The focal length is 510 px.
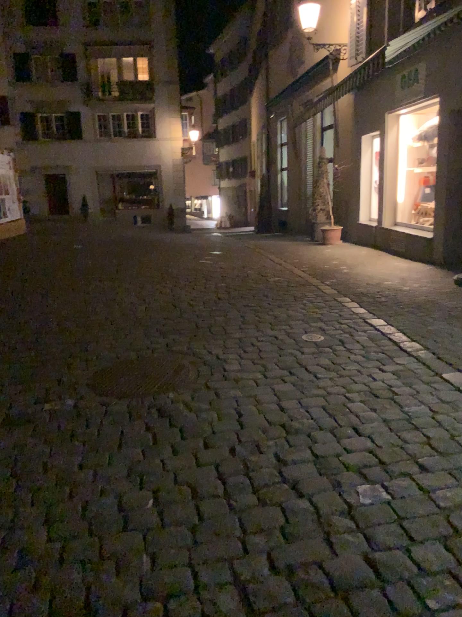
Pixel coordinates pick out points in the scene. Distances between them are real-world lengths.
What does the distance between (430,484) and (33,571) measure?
1.64m

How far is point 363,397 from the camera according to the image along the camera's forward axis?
314 centimetres

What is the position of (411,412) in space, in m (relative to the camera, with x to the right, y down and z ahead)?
(1.04, 0.63, 2.91)

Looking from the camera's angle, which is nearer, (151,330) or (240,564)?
(240,564)

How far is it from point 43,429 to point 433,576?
2064 millimetres

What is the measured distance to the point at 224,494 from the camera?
2.26 m

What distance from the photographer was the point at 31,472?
8.02ft

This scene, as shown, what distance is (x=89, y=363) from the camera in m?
3.77

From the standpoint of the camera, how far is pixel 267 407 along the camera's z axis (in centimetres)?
306

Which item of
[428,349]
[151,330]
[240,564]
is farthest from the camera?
[151,330]

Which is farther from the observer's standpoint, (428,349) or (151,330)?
(151,330)

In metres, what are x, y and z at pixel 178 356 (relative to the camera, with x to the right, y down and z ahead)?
(-0.40, 0.42, 3.89)

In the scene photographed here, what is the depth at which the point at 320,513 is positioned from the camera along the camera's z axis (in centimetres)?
209

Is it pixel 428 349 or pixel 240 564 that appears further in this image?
pixel 428 349

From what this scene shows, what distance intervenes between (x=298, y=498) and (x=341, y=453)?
0.43m

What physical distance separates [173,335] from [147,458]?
192cm

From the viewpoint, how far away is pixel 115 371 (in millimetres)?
3623

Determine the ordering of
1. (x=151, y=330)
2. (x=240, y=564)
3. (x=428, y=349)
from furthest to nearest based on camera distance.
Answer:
(x=151, y=330) → (x=428, y=349) → (x=240, y=564)

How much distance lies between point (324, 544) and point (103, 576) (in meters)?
0.82

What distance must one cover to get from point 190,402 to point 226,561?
133cm

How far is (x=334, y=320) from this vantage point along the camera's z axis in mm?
4750

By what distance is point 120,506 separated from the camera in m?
2.19

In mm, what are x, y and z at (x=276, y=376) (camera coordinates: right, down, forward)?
(324, 513, 3523)
